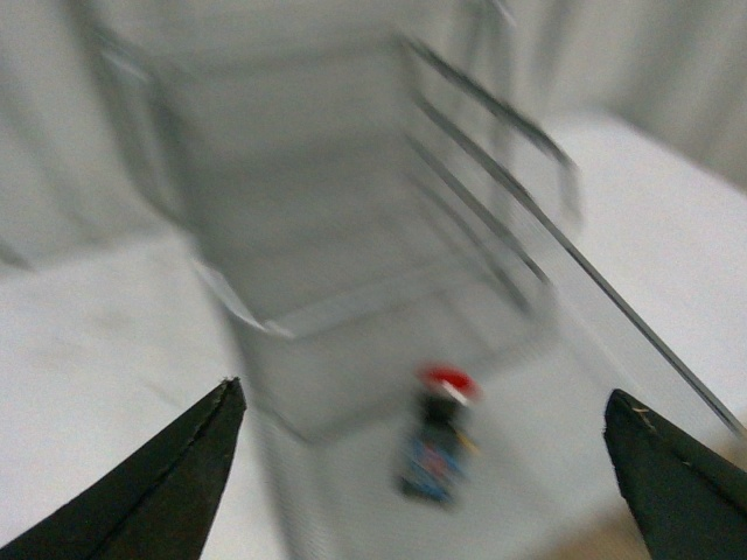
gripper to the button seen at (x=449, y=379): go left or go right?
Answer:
Confirmed: right.
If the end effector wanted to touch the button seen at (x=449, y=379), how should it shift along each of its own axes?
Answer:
You'd move 4.1 cm right, 13.5 cm down and 15.6 cm forward.
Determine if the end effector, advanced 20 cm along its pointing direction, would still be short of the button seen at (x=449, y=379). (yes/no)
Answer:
No
